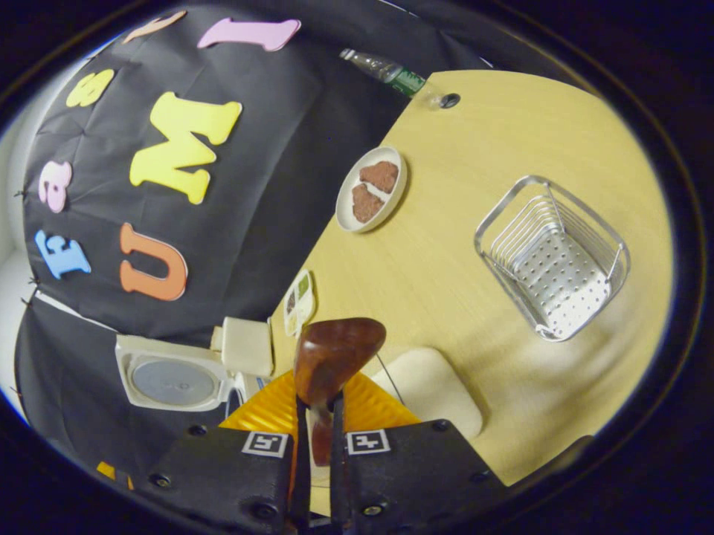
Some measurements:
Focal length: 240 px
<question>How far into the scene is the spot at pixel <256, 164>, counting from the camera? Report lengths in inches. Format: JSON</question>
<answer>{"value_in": 22.3}</answer>
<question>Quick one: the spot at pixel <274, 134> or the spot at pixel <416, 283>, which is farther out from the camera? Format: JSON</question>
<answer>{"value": "spot at pixel <274, 134>"}</answer>
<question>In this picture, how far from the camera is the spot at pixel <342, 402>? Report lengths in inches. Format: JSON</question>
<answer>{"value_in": 3.7}</answer>
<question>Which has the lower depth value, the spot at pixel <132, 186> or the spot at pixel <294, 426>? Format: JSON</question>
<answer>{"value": "spot at pixel <294, 426>"}</answer>
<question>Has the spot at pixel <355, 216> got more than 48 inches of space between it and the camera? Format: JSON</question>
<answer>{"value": false}</answer>
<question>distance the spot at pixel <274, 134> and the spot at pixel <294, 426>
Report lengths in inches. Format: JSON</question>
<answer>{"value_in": 27.0}</answer>
